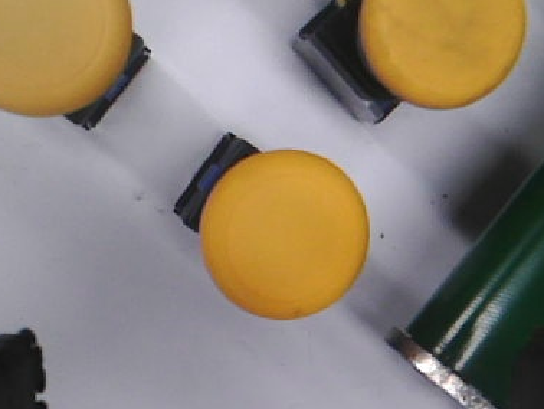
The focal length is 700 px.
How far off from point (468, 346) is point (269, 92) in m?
0.102

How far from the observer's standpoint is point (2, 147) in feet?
0.707

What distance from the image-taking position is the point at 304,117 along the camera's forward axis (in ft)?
0.747

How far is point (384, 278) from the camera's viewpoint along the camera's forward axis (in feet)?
0.782

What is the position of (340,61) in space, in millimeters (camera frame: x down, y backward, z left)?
(-39, -194, -19)

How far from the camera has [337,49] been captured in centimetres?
19.2

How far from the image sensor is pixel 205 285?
229 millimetres

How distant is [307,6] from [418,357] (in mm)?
116

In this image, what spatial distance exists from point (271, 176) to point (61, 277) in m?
0.099

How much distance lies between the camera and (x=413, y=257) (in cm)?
23.9

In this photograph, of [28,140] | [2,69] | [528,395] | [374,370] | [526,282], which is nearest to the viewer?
[528,395]

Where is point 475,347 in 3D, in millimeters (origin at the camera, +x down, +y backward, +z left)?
(35, -169, -49)

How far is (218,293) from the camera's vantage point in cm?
23.0

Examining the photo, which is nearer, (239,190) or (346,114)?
(239,190)

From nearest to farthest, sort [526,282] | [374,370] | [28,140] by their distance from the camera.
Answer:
[526,282] < [28,140] < [374,370]

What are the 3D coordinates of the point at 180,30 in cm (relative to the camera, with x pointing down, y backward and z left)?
(-5.4, -22.0, 2.8)

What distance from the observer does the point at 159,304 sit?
227mm

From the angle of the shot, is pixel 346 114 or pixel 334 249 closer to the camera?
pixel 334 249

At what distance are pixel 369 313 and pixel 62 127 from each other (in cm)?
11.6

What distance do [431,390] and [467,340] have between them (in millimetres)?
84

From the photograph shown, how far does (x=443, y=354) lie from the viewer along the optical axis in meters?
0.169

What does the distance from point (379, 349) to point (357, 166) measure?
0.064 metres

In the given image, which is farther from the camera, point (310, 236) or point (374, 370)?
point (374, 370)
